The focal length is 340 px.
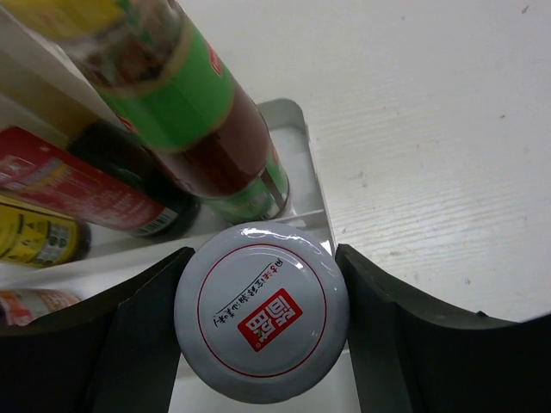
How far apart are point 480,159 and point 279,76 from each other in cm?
15.9

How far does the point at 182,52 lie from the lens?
9.1 cm

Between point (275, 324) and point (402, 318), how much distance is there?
0.045 metres

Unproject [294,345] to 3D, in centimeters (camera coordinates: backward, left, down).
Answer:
(-10.4, -0.5, 4.2)

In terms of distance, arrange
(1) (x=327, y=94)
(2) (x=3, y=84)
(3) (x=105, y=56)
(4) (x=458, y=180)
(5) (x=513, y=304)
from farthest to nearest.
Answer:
(1) (x=327, y=94) → (4) (x=458, y=180) → (5) (x=513, y=304) → (2) (x=3, y=84) → (3) (x=105, y=56)

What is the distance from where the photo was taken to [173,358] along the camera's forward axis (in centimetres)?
11.6

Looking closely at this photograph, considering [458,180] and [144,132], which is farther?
[458,180]

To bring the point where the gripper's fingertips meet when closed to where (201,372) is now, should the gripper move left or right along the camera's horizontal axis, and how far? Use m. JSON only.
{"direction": "left", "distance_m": 0.019}

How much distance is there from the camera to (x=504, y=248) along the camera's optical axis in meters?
0.211

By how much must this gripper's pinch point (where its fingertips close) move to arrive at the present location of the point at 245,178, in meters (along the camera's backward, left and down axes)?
(-0.003, 0.009, -0.033)

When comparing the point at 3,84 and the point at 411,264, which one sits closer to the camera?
the point at 3,84

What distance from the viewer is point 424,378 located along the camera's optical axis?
0.060 meters

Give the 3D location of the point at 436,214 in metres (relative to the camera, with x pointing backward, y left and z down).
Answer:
(-0.223, -0.105, 0.003)

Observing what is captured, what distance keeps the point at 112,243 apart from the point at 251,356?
0.625 feet

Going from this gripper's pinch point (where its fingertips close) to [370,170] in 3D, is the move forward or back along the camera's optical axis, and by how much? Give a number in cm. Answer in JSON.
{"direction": "forward", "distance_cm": 8.8}

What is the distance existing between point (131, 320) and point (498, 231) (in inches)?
8.69

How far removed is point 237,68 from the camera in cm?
27.6

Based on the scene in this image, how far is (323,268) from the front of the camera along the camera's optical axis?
0.112 meters

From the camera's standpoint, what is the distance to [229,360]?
0.103 metres

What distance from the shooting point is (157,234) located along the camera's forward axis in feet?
0.733

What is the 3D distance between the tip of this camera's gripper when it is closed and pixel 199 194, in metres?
0.040

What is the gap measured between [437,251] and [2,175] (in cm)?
22.7

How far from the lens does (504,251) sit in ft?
0.692

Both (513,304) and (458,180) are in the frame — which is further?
(458,180)

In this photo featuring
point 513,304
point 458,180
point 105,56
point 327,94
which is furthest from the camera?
point 327,94

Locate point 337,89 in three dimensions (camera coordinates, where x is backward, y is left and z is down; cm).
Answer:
(-25.7, -4.6, -9.1)

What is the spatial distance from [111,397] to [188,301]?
0.037 meters
